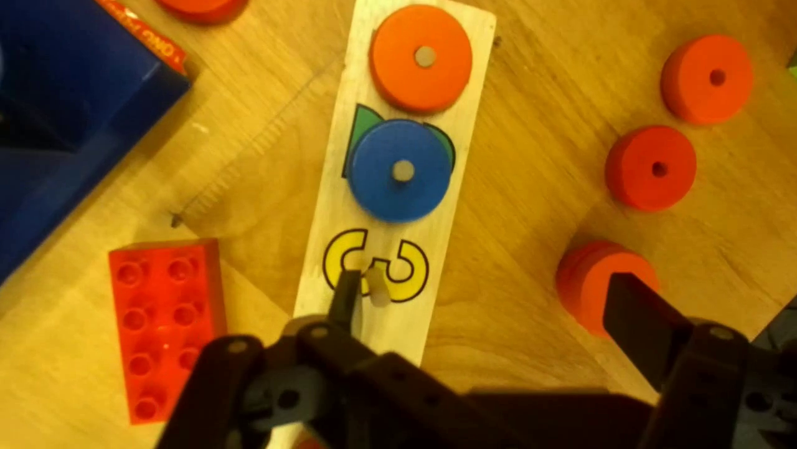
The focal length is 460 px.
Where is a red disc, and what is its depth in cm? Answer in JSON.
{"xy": [651, 161], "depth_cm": 19.0}
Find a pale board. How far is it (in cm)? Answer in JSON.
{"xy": [411, 244], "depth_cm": 18.1}
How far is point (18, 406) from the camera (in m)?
0.173
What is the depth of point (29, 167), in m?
0.158
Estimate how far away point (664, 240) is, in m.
0.206
